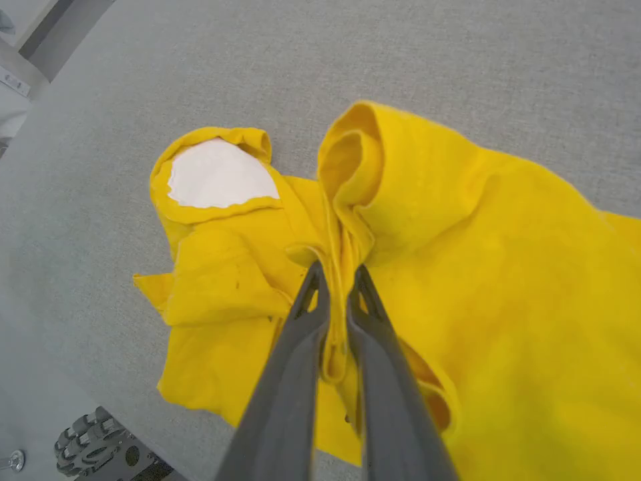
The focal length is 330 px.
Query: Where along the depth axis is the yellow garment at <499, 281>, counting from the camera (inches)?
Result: 5.7
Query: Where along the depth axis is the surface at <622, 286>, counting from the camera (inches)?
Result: 5.2
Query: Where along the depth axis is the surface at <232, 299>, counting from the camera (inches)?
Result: 6.6
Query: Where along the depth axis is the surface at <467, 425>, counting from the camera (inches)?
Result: 5.4
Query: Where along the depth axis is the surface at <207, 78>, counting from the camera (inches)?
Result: 11.8
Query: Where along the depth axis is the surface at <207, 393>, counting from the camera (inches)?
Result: 7.4
